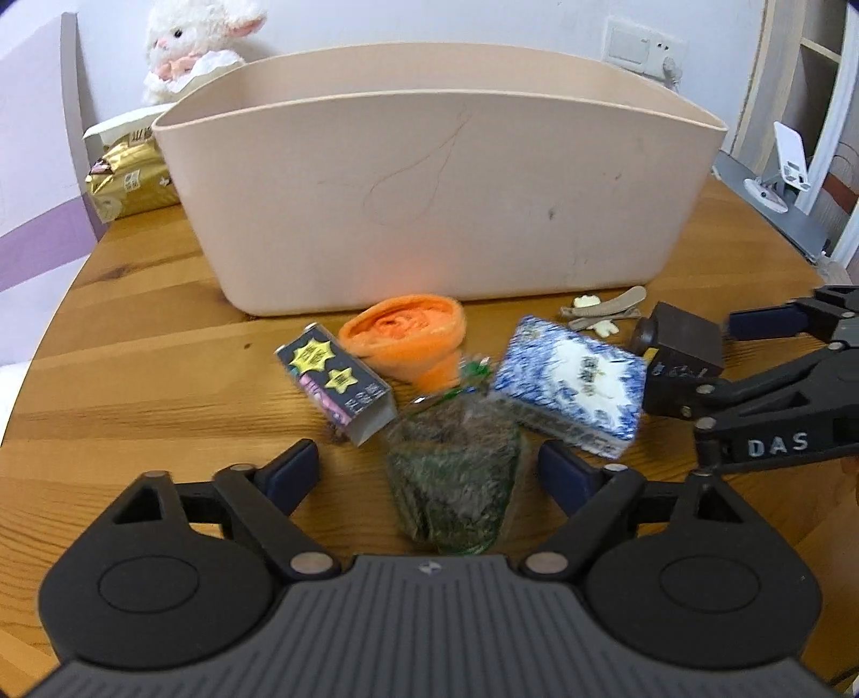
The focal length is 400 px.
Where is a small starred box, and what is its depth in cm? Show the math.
Position in the image: (344, 389)
Edges: (315, 403), (359, 360)
Apparent size = sqrt((359 - 315)**2 + (403 - 360)**2) = 62 px
Real size ~ 2.5 cm
Depth = focal length * real size / apparent size = 400 * 2.5 / 62 = 16.1 cm
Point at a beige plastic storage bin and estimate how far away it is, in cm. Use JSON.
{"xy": [353, 175], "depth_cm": 13.7}
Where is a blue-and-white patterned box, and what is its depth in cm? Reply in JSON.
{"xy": [577, 389], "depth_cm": 15.5}
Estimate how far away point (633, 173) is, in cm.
14.8
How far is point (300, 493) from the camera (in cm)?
12.6
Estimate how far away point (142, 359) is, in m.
0.190
